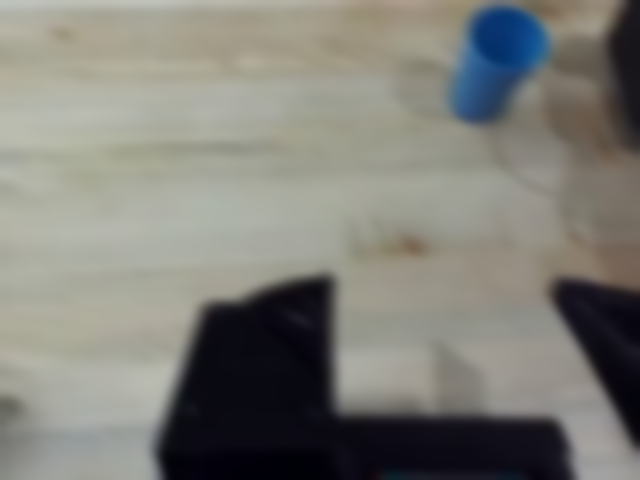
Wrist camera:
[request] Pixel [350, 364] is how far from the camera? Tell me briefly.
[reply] The range from the camera to pixel [350, 364] is 0.446 m.
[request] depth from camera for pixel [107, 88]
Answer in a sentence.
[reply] Relative to the camera, pixel [107, 88] sits at a depth of 0.542 m.
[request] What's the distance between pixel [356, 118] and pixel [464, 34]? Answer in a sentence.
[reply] A string stretched from pixel [356, 118] to pixel [464, 34] would measure 0.180 m.
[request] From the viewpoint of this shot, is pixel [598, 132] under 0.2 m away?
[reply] no
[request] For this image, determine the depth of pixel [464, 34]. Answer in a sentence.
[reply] The distance from the camera to pixel [464, 34] comes out to 0.579 m.
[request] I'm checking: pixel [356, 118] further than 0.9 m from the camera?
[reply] no
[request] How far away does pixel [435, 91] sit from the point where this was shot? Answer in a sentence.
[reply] From the viewpoint of this photo, pixel [435, 91] is 0.550 m away.
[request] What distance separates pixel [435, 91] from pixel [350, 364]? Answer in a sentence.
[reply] The vector from pixel [435, 91] to pixel [350, 364] has a length of 0.320 m.
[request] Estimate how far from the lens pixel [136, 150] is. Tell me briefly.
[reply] Pixel [136, 150] lies at roughly 0.517 m from the camera.
